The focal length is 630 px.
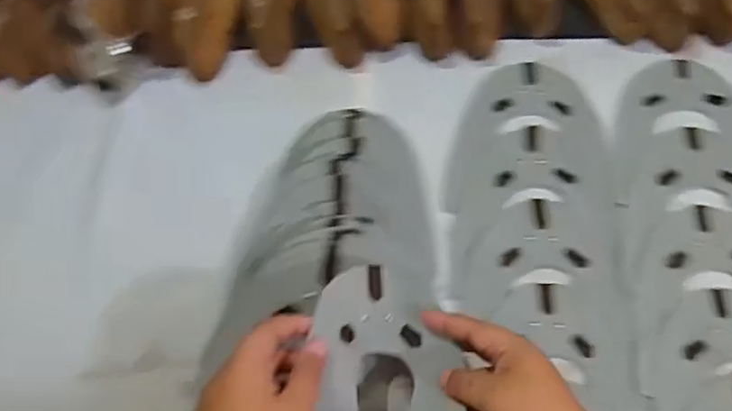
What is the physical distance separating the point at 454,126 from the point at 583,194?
0.137m

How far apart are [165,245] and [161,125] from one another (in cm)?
11.9

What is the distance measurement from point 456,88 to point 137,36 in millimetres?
309

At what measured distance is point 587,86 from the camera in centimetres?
58.8

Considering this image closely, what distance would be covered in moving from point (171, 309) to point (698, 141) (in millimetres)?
534

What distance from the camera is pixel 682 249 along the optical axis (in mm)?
500

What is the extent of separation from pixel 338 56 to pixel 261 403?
0.379 metres

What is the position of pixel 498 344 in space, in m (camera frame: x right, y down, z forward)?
(0.086, 0.090, 0.392)

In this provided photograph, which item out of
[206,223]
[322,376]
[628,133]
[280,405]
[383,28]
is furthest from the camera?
[206,223]

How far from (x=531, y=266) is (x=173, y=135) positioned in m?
0.384

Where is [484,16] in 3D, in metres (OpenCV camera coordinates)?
(0.116, -0.181, 0.603)

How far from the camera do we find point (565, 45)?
2.029 ft

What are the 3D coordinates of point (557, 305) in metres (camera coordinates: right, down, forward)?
(0.159, 0.082, 0.497)

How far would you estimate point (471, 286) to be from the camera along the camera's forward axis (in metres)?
0.513

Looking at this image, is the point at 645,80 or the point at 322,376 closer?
the point at 322,376

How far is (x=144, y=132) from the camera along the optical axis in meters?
0.664

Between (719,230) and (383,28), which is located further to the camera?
(383,28)

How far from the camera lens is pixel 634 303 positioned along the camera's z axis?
0.481 metres

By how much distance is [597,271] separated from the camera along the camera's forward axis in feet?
1.640

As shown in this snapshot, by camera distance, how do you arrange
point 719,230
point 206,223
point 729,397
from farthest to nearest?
point 206,223, point 719,230, point 729,397

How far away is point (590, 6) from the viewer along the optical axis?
0.609m

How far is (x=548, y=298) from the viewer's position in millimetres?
501
